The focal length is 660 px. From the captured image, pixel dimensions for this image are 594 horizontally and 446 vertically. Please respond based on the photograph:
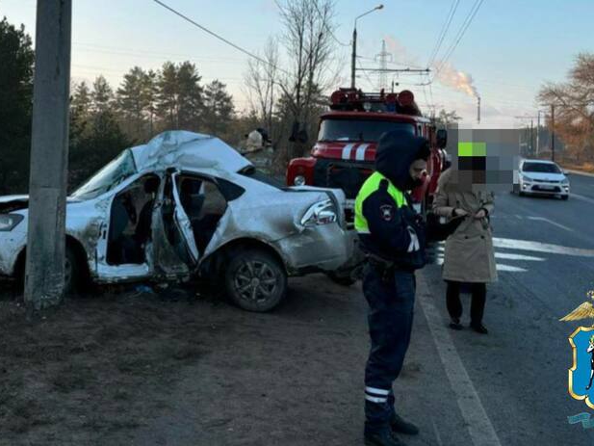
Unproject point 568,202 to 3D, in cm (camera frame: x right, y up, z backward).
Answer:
(997, 74, -2488)

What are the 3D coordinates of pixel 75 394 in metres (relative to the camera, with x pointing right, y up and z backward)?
(-1.49, -1.15, -4.40)

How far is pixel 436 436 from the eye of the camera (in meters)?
4.11

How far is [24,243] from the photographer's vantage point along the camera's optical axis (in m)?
6.57

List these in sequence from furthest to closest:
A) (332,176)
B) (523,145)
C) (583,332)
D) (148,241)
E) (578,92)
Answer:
(578,92) > (332,176) > (148,241) > (523,145) > (583,332)

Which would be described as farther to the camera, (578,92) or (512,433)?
(578,92)

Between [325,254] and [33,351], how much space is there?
3.11 meters

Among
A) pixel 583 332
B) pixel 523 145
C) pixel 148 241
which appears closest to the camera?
pixel 583 332

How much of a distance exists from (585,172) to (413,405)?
6388cm

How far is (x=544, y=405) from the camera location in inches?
186

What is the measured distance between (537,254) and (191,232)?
712 cm

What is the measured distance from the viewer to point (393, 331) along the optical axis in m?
3.85

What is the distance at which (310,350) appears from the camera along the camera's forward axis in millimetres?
5765

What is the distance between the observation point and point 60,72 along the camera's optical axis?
6.16 m

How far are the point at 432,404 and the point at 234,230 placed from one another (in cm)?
307

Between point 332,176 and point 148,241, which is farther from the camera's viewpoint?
point 332,176

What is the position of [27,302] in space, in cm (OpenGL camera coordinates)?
(-248, -74, -600)

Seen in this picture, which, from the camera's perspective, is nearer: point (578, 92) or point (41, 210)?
point (41, 210)

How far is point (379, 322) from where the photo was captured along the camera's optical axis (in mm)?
3873

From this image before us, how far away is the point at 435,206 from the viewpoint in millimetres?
6118

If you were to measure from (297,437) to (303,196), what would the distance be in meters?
3.63

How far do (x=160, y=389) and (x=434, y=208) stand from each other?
2.93 m

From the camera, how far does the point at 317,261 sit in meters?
6.99
